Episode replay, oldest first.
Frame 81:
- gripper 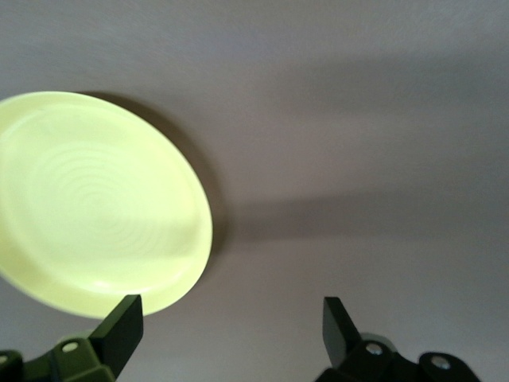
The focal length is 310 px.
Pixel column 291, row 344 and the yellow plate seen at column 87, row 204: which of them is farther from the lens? pixel column 291, row 344
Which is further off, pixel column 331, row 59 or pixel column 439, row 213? pixel column 439, row 213
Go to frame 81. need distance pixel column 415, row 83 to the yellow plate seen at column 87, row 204 24.9 cm
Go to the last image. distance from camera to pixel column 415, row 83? 19.6 cm
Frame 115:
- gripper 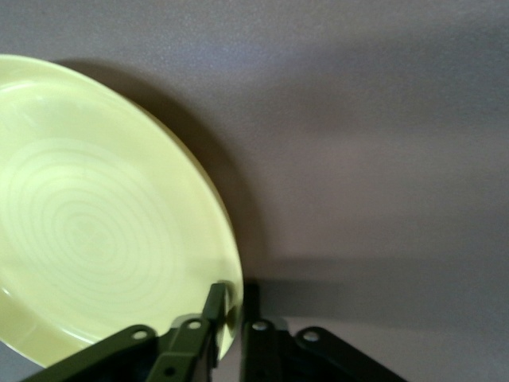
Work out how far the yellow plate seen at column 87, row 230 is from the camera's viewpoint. 16.4 cm
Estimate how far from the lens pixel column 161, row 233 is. 15.2 cm
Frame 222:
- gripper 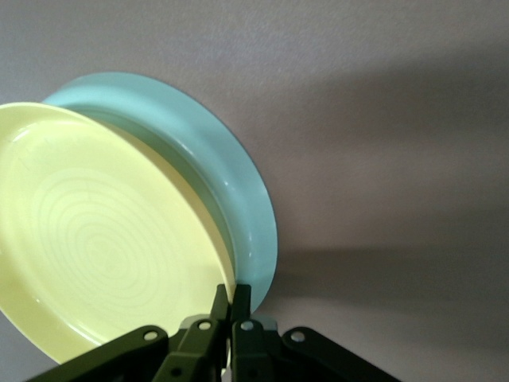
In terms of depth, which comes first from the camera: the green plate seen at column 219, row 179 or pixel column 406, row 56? pixel column 406, row 56
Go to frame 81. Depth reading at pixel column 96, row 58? 19.8 cm
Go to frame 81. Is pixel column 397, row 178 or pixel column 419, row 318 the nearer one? pixel column 397, row 178
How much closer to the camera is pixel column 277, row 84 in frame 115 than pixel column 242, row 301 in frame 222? 2.3 cm
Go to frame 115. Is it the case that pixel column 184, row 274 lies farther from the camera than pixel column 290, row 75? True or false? true
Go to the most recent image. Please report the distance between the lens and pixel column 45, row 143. 16.5 cm
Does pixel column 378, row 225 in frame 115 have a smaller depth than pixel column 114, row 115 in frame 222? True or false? true
